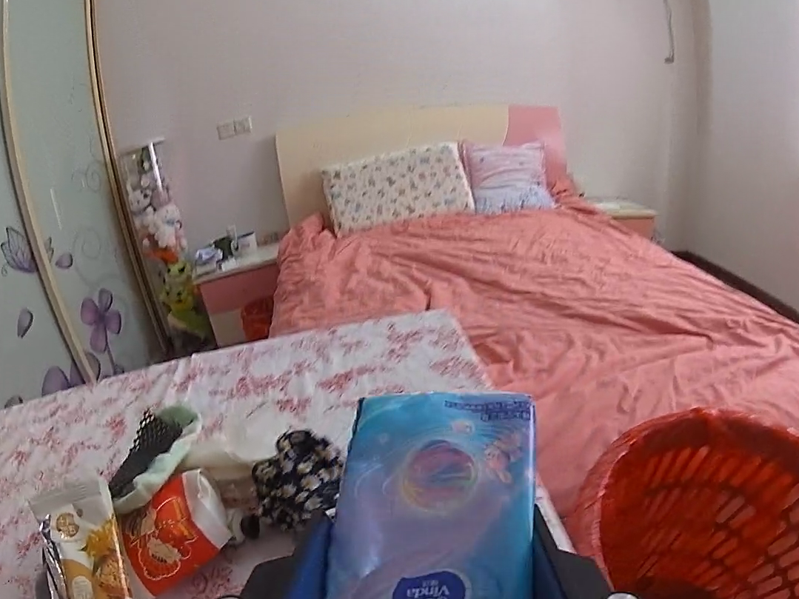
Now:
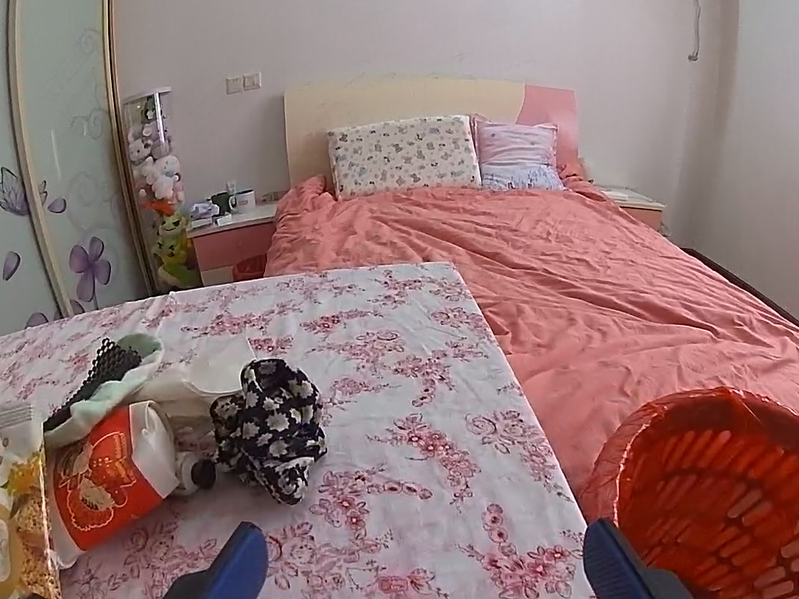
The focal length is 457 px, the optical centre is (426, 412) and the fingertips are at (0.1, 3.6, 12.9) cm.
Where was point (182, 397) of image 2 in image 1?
[226, 463]
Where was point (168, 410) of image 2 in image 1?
[215, 475]
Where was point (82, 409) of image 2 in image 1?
[144, 482]
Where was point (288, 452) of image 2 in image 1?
[321, 505]
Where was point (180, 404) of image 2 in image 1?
[224, 469]
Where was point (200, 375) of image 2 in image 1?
[239, 444]
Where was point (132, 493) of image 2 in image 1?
[195, 547]
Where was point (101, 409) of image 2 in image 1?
[160, 480]
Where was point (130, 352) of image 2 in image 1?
[172, 424]
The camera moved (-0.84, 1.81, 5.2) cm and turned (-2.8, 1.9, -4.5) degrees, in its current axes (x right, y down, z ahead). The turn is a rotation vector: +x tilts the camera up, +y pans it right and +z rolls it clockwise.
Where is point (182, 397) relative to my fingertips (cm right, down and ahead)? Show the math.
Same point in image 1: (226, 463)
Lens distortion: too large to triangulate
Depth ≈ 23.2 cm
Right of the camera ≈ -13.8 cm
Down from the camera ≈ -0.8 cm
From the fingertips = (right, down, depth) − fingertips = (-13.8, -0.8, 23.2) − (0.1, 3.6, 12.9) = (-13.9, -4.4, 10.3) cm
Between the fingers? no
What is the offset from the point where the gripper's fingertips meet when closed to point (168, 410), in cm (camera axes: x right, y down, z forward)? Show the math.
Same point in image 1: (215, 475)
Lens distortion: too large to triangulate
Depth ≈ 23.4 cm
Right of the camera ≈ -14.9 cm
Down from the camera ≈ -0.1 cm
From the fingertips = (right, down, depth) − fingertips = (-14.9, -0.1, 23.4) − (0.1, 3.6, 12.9) = (-15.0, -3.7, 10.5) cm
Between the fingers? no
